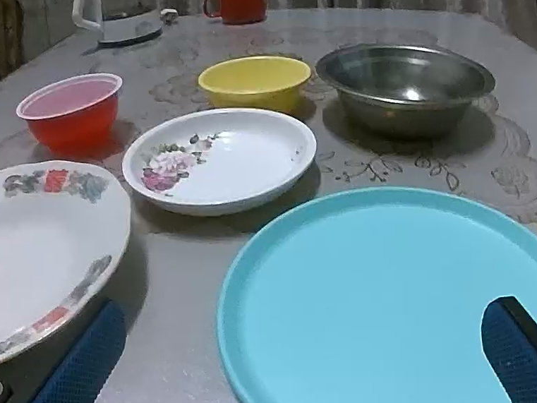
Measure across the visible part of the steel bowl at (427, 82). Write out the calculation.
Physical size ≈ 13.0 cm
Edge pixels: (335, 88), (484, 95)
Size in the image = √((484 − 335)² + (95 − 88)²) = 149 px
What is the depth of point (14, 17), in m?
1.95
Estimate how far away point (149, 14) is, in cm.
75.6
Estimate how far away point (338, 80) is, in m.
0.42
